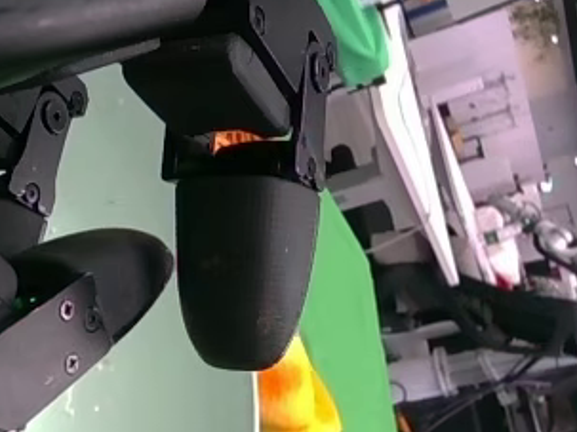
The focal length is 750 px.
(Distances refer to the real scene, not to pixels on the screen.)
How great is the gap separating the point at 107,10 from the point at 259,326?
0.074 m

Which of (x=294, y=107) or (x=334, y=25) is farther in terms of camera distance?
(x=334, y=25)

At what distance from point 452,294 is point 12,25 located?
2.124 meters

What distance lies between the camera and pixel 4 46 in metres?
0.069

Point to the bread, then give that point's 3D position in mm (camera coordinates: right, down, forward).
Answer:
(296, 412), at (3, 97, 370)

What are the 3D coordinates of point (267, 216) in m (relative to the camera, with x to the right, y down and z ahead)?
(-0.004, 0.000, 0.139)

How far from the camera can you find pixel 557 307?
6.768ft

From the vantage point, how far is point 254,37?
12.2 cm

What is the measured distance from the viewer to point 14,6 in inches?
2.73

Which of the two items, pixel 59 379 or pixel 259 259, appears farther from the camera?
pixel 259 259

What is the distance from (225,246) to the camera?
138mm

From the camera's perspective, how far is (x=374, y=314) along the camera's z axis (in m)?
0.978

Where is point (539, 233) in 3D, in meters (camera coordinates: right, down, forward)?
(0.872, 0.060, 2.682)

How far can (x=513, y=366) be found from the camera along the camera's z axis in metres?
2.926

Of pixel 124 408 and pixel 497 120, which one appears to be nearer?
pixel 124 408

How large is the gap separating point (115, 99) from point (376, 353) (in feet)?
2.366

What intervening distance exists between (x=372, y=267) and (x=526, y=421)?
1825 mm

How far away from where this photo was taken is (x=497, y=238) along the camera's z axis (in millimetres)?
3190
